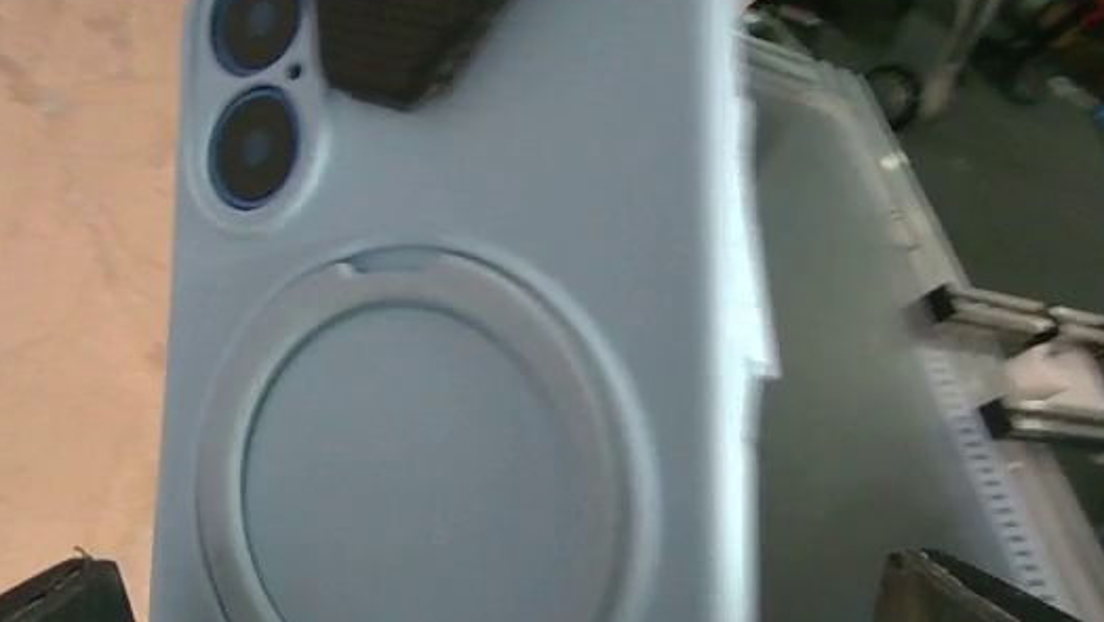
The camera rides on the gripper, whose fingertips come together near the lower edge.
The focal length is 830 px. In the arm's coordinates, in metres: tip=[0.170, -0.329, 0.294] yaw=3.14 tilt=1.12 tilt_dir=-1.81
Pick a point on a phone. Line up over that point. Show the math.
Phone: pixel (456, 555)
Spot straight below the gripper: (500, 602)
Gap right in the picture ≈ -0.009 m
Gap up in the picture ≈ 0.002 m
Picture right, in the arm's axes = (cos(yaw), sin(yaw)) = (cos(3.14), sin(3.14)) = (-1.000, 0.002)
Picture up, in the arm's axes = (-sin(yaw), cos(yaw)) = (-0.002, -1.000)
Move = gap right × picture right + gap up × picture up = -0.009 × (-1.000, 0.002) + 0.002 × (-0.002, -1.000) = (0.009, -0.002) m
Target = tip + move = (0.170, -0.329) + (0.009, -0.002) = (0.179, -0.331) m
Length of the move = √(0.009² + (-0.002)²) = 0.009 m
Lined up already (within 0.02 m)? 0.009 < 0.02, so yes
